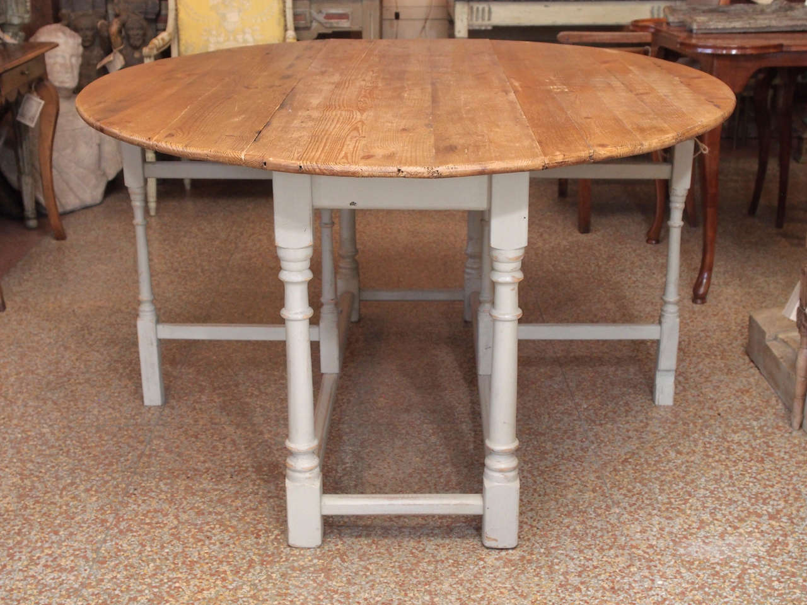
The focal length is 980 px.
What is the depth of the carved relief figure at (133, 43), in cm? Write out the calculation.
Edge pixels: (135, 14), (134, 65)
Actual span ≈ 21.9 cm
Span in pixels = √((135 − 134)² + (65 − 14)²) = 51 px
Distance = focal length × actual span / span in pixels = 980 × 21.9 / 51 = 420.8 cm
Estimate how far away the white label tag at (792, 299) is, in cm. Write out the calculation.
Edge pixels: (799, 281), (792, 320)
Actual span ≈ 10.1 cm
Span in pixels = √((799 − 792)² + (320 − 281)²) = 40 px
Distance = focal length × actual span / span in pixels = 980 × 10.1 / 40 = 247.4 cm
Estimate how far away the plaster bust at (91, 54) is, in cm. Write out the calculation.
Edge pixels: (73, 13), (83, 87)
Actual span ≈ 32.6 cm
Span in pixels = √((83 − 73)² + (87 − 13)²) = 75 px
Distance = focal length × actual span / span in pixels = 980 × 32.6 / 75 = 426.0 cm
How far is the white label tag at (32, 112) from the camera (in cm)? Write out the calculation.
Edge pixels: (36, 93), (23, 124)
Actual span ≈ 11.5 cm
Span in pixels = √((36 − 23)² + (124 − 93)²) = 34 px
Distance = focal length × actual span / span in pixels = 980 × 11.5 / 34 = 331.5 cm
